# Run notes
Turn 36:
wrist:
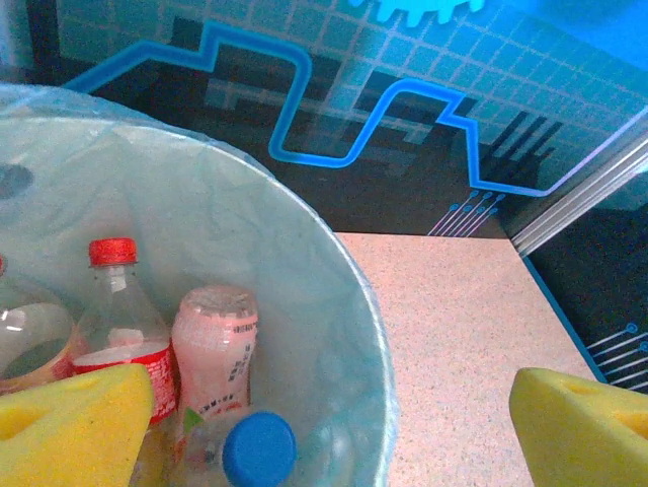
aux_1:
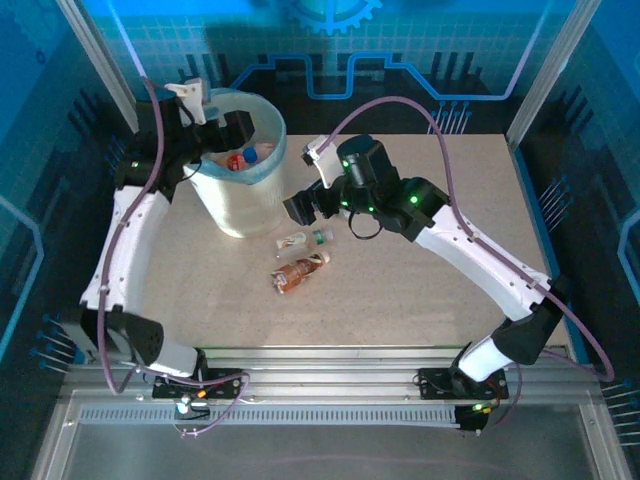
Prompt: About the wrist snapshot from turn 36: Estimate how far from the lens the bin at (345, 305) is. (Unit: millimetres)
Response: About 238 mm.

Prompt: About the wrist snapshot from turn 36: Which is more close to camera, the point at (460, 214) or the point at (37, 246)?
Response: The point at (37, 246).

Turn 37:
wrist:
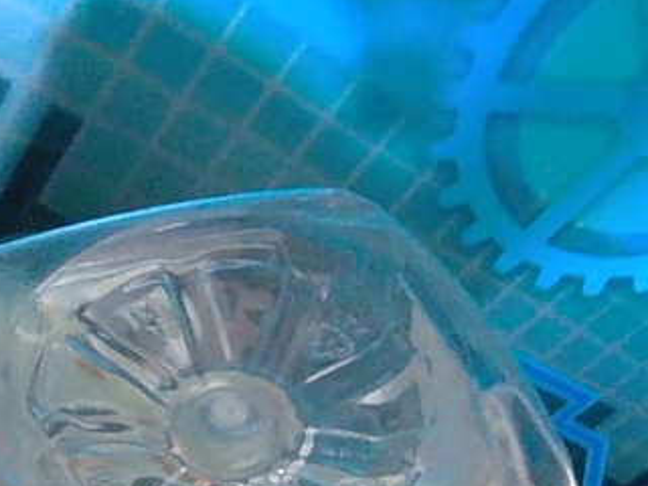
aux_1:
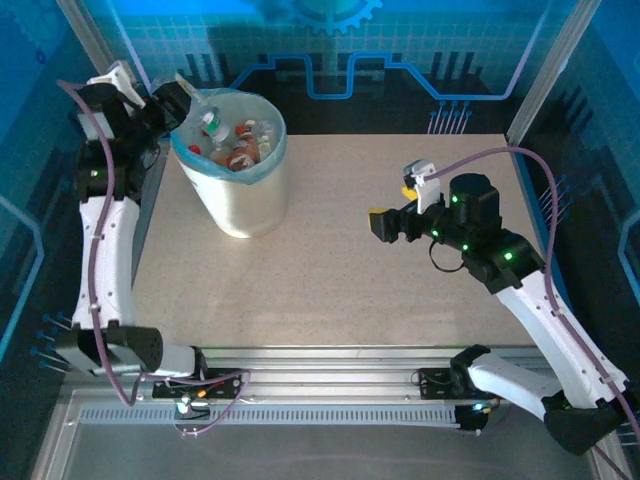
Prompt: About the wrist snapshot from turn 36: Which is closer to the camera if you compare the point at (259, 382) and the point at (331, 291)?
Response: The point at (331, 291).

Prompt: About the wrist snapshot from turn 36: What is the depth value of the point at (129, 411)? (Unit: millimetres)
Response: About 84 mm.

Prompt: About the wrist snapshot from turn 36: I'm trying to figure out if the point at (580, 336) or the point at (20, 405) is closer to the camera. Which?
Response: The point at (20, 405).

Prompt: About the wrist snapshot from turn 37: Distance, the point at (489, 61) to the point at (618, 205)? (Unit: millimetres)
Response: About 144 mm.

